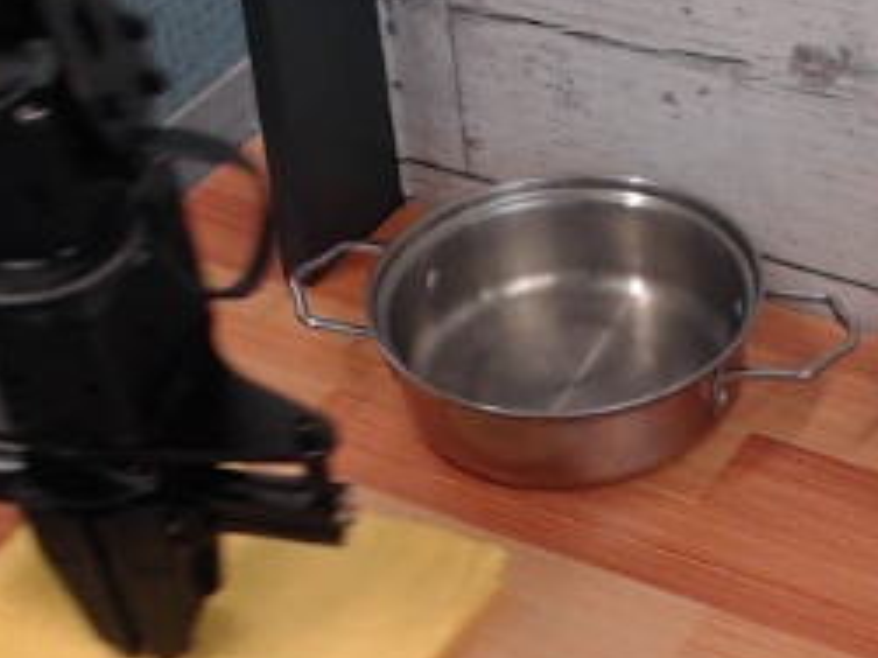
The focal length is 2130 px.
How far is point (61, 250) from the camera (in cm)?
39.7
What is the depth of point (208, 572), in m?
0.486
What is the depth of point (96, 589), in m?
0.467
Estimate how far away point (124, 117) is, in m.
0.396
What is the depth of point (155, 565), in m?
0.454
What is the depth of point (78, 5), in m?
0.371
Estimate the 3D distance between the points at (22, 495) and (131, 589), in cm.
4.4
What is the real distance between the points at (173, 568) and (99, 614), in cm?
3.1
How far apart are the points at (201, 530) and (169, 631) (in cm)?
3.0
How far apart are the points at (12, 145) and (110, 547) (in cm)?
11.4
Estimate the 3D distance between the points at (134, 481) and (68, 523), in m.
0.016
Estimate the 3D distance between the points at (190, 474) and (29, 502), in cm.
3.4
